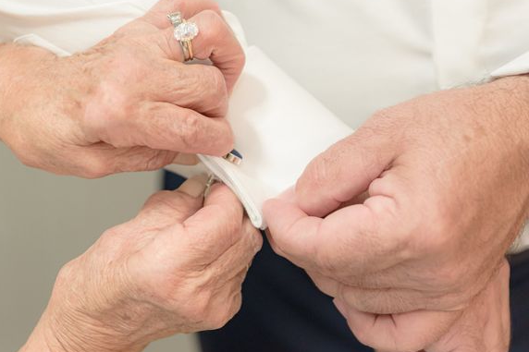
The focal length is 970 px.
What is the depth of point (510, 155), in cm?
43.5
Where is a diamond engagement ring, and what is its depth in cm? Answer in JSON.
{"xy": [184, 33], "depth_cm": 43.8}
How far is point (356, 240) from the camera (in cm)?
41.7
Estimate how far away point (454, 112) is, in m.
0.435
